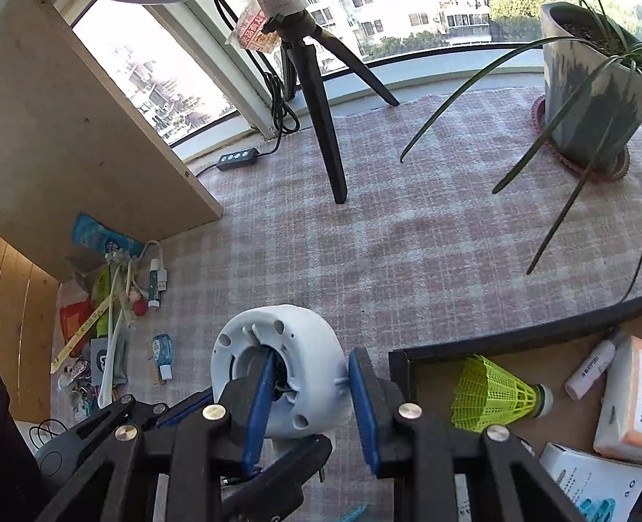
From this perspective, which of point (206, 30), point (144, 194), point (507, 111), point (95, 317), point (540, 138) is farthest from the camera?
point (95, 317)

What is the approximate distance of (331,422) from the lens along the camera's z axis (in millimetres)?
110

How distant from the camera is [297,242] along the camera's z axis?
0.304 m

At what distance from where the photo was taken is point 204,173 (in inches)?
16.15

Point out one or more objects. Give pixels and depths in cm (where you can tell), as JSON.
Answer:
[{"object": "black box", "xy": [530, 338], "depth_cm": 15.7}, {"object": "white plug reel", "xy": [281, 372], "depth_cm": 11.7}, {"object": "checked cloth", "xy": [408, 255], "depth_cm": 25.7}, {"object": "yellow shuttlecock", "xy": [496, 396], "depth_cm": 14.7}, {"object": "small tube", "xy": [595, 367]}, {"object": "wooden board", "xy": [82, 148], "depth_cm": 24.3}]

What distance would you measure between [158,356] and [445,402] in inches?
12.17

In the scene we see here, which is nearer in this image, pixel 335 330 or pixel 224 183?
pixel 335 330

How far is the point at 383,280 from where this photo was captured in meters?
0.258

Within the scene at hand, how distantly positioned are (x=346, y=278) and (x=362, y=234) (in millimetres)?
45

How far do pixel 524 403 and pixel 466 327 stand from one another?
0.081 meters

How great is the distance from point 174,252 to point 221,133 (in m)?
0.187

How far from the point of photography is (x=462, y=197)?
256 mm

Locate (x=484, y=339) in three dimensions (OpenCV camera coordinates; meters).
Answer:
(0.107, 0.050, 0.170)

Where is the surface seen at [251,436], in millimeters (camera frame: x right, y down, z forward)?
(-19, 48, 70)

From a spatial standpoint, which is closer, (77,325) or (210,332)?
(210,332)

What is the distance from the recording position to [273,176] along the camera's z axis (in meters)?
0.351

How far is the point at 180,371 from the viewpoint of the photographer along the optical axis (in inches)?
11.95

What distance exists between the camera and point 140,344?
0.343 meters
